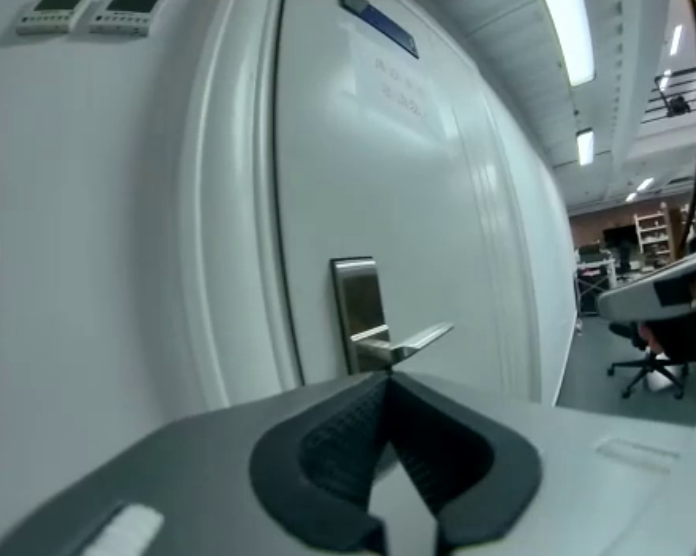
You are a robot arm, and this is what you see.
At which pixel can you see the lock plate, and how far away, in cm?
(354,312), 30 centimetres
